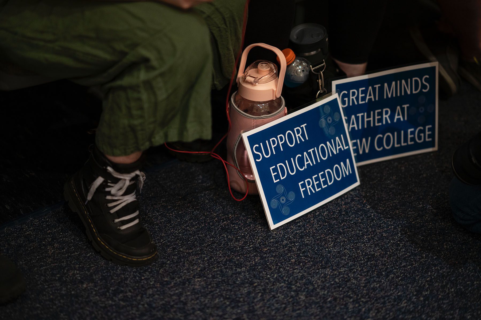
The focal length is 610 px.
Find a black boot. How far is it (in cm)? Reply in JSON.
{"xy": [111, 210], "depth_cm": 115.6}
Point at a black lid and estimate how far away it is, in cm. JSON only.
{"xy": [309, 39], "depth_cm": 129.3}
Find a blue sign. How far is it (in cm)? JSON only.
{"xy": [301, 161], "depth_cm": 125.0}
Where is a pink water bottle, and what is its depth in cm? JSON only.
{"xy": [253, 111], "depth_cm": 122.3}
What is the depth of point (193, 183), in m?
1.331
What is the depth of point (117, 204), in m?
1.160
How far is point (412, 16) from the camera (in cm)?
164.9
